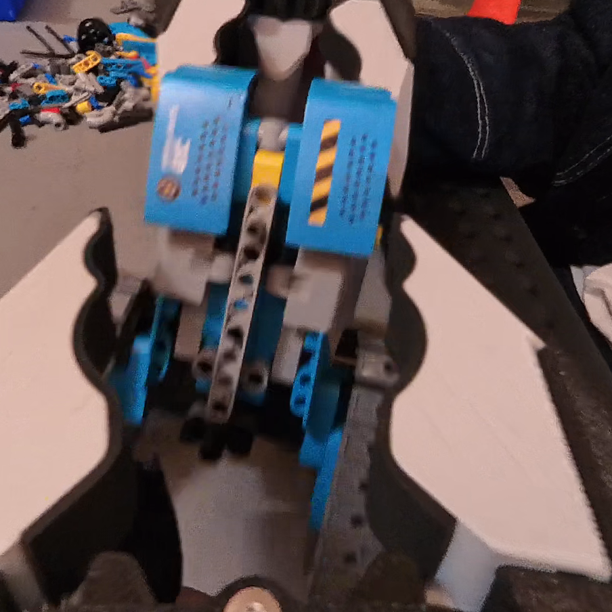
Operator: Quick one: how much further out is the spot at (476,116) than the spot at (222,551)? Give it in millimeters. Write numbers in words.
Robot: One hundred forty-seven millimetres.
Operator: Please tell me the depth of the spot at (244,217) as seen from the camera. Give it in millimeters. Write numbers in words.
Robot: One hundred fifty millimetres.
Operator: I'd like the distance from the camera to the spot at (492,25). Give it in millimeters. Write numbers in words.
Robot: Three hundred seventy-six millimetres.
Operator: The spot at (66,552) vs the spot at (211,7): is the first one nearer the camera? Return a boolean.
Robot: True
